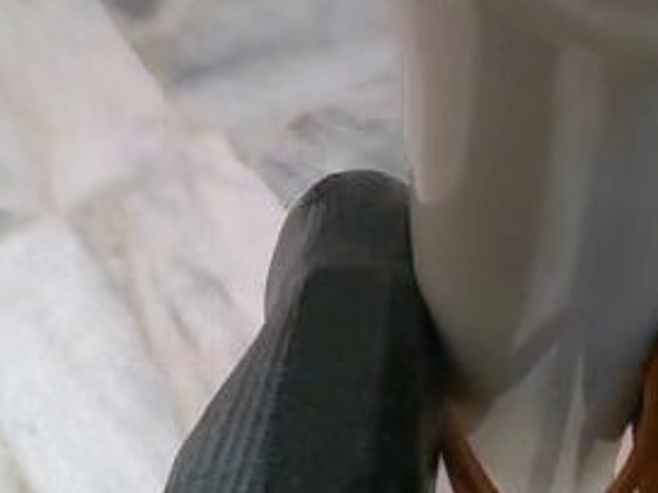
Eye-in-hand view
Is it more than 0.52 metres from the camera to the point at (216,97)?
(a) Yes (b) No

(a)

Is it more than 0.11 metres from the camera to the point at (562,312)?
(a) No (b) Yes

(a)

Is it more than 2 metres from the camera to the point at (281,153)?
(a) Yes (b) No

(b)

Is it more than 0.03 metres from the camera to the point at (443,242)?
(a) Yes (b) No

(a)

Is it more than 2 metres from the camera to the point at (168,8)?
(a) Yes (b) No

(b)

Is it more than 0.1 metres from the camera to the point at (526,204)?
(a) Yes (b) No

(b)

